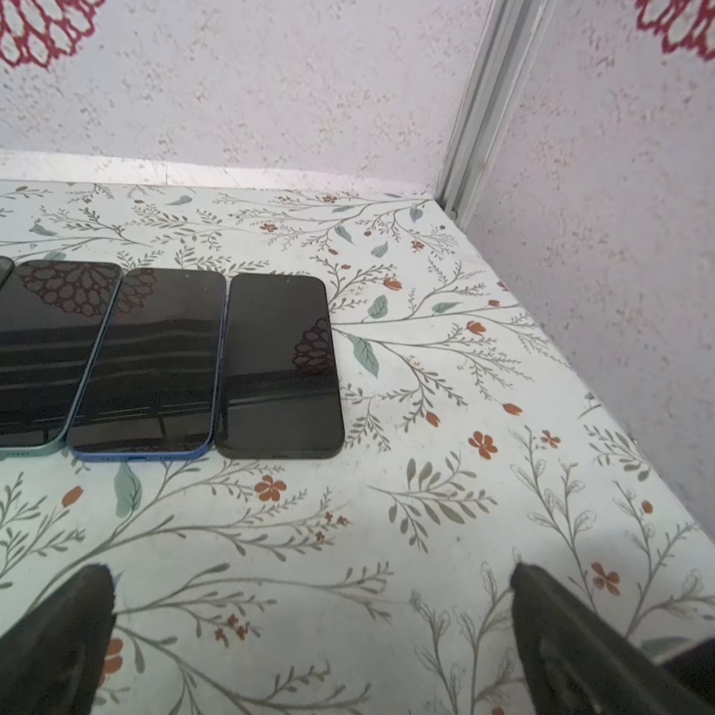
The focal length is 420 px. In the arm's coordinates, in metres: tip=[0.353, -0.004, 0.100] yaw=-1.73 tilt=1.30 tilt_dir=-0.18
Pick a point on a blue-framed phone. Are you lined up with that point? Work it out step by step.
Blue-framed phone: pixel (149, 362)
Spot straight below the gripper: (288, 688)
Error right in the image ≈ -0.089 m
Error up in the image ≈ 0.146 m
Image right, in the arm's axes = (cos(yaw), sin(yaw)) = (cos(-1.73), sin(-1.73)) = (-0.159, -0.987)
Image up, in the arm's axes = (-sin(yaw), cos(yaw)) = (0.987, -0.159)
Move = error right × image right + error up × image up = -0.089 × (-0.159, -0.987) + 0.146 × (0.987, -0.159) = (0.158, 0.065) m
Target = tip + move = (0.353, -0.004) + (0.158, 0.065) = (0.511, 0.061) m
Distance to move = √(0.158² + 0.065²) = 0.171 m
Lined up (within 0.02 m)? 0.171 ≥ 0.02, so no
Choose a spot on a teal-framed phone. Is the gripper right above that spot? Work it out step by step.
Teal-framed phone: pixel (16, 352)
Spot straight below the gripper: (288, 688)
Error right in the image ≈ -0.164 m
Error up in the image ≈ 0.143 m
Image right, in the arm's axes = (cos(yaw), sin(yaw)) = (cos(-1.73), sin(-1.73)) = (-0.159, -0.987)
Image up, in the arm's axes = (-sin(yaw), cos(yaw)) = (0.987, -0.159)
Move = error right × image right + error up × image up = -0.164 × (-0.159, -0.987) + 0.143 × (0.987, -0.159) = (0.167, 0.139) m
Target = tip + move = (0.353, -0.004) + (0.167, 0.139) = (0.520, 0.135) m
Distance to move = √(0.167² + 0.139²) = 0.217 m
Lined up (within 0.02 m)? 0.217 ≥ 0.02, so no
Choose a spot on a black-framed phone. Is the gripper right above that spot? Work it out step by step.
Black-framed phone: pixel (279, 363)
Spot straight below the gripper: (288, 688)
Error right in the image ≈ -0.011 m
Error up in the image ≈ 0.153 m
Image right, in the arm's axes = (cos(yaw), sin(yaw)) = (cos(-1.73), sin(-1.73)) = (-0.159, -0.987)
Image up, in the arm's axes = (-sin(yaw), cos(yaw)) = (0.987, -0.159)
Move = error right × image right + error up × image up = -0.011 × (-0.159, -0.987) + 0.153 × (0.987, -0.159) = (0.153, -0.013) m
Target = tip + move = (0.353, -0.004) + (0.153, -0.013) = (0.506, -0.017) m
Distance to move = √(0.153² + (-0.013)²) = 0.154 m
Lined up (within 0.02 m)? 0.154 ≥ 0.02, so no
